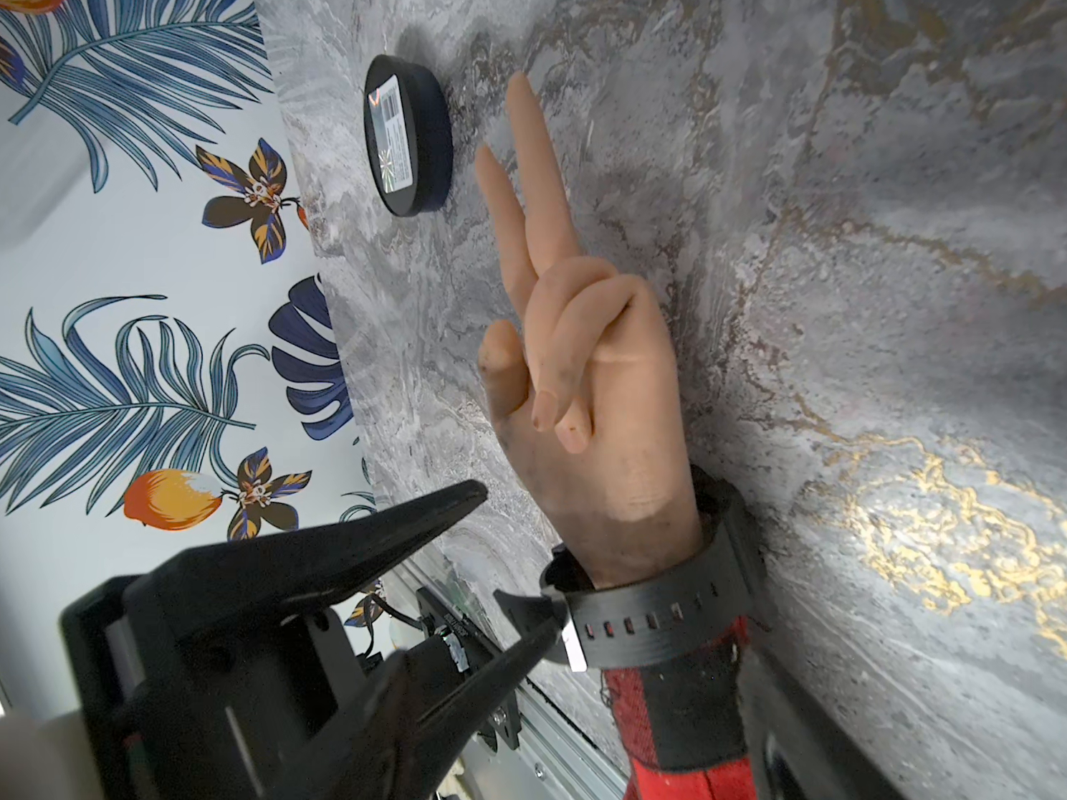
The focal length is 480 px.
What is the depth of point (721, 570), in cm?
15.5
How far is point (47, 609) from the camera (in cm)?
51.6
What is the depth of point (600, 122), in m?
0.189
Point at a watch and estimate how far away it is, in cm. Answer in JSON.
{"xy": [639, 624], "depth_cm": 15.4}
